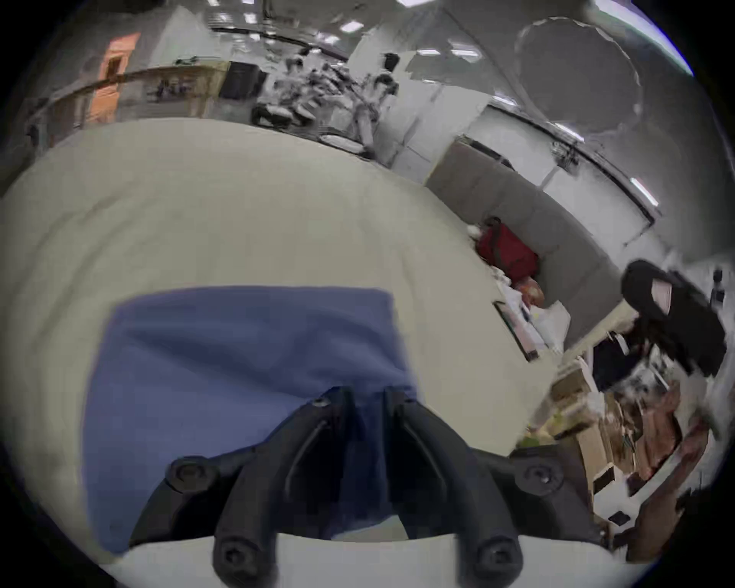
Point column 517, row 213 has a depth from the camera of 71.3cm.
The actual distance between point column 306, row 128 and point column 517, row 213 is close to 444.1cm.
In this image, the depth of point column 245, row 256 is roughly 20.0cm.
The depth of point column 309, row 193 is 36.9cm.
